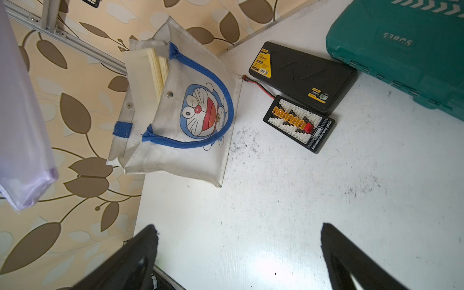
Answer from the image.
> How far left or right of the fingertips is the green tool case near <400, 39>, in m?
0.232 m right
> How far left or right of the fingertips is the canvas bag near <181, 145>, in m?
0.111 m left
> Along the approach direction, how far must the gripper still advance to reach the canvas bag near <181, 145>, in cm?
22.2 cm
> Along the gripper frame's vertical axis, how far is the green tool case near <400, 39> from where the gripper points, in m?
0.107 m up
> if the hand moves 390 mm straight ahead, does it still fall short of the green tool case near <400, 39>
no
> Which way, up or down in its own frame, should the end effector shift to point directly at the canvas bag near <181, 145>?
down
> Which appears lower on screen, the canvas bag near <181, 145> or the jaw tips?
the jaw tips
